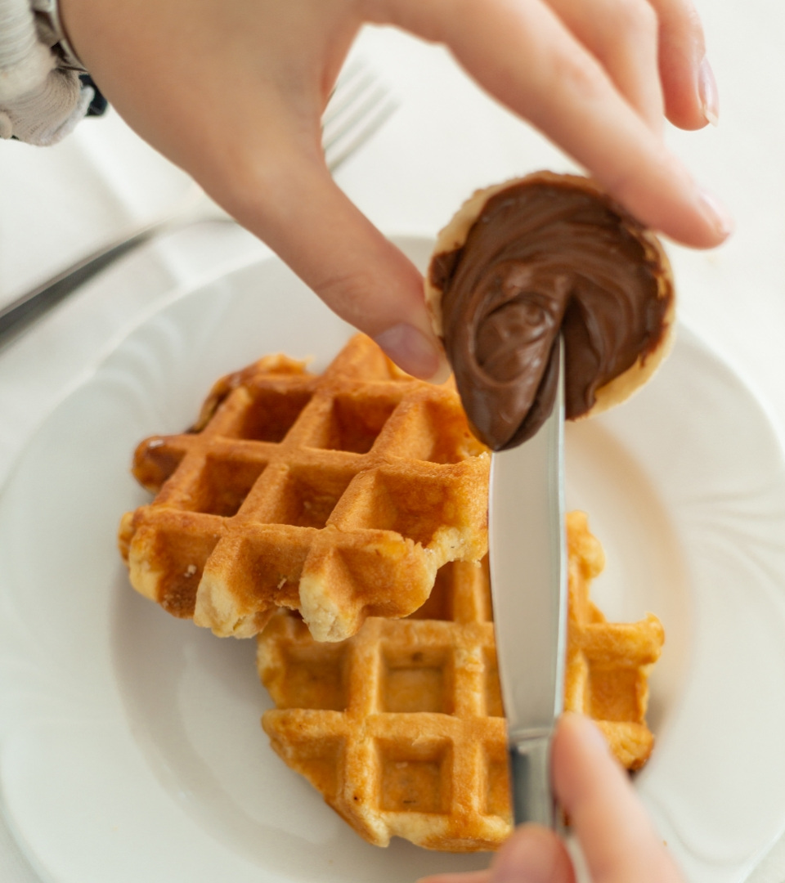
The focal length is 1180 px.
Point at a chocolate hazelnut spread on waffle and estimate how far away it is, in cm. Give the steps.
Location: (548, 298)
Edge pixels: (478, 435), (603, 194)
Size in the image = sqrt((603 - 478)^2 + (435 - 194)^2) = 271 px
Physical size ≈ 5.5 cm
Distance = focal length * physical size / size in the image = 1180 * 5.5 / 271 = 23.9 cm
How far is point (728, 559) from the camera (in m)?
0.302
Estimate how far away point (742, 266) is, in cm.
40.1
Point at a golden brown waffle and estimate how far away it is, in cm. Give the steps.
Location: (441, 706)
Edge pixels: (275, 749), (660, 647)
Size in the image = sqrt((660 - 275)^2 + (749 - 647)^2) = 398 px
Physical size ≈ 9.8 cm
Distance = focal length * physical size / size in the image = 1180 * 9.8 / 398 = 29.1 cm
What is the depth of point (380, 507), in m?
0.294
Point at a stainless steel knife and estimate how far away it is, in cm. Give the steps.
Location: (531, 602)
Edge pixels: (523, 821), (559, 344)
Size in the image = sqrt((559 - 523)^2 + (821 - 344)^2) = 478 px
Physical size ≈ 9.9 cm
Distance = focal length * physical size / size in the image = 1180 * 9.9 / 478 = 24.4 cm
